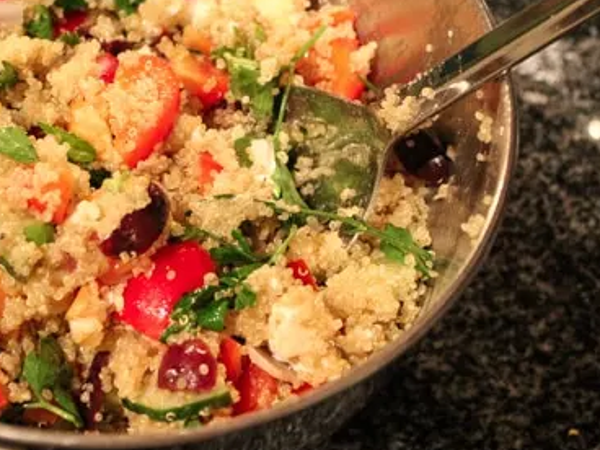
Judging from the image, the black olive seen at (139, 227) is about 2.6 cm long.
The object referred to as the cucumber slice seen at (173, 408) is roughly 3.2 cm long.
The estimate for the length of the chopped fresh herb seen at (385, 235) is 5.7 cm.
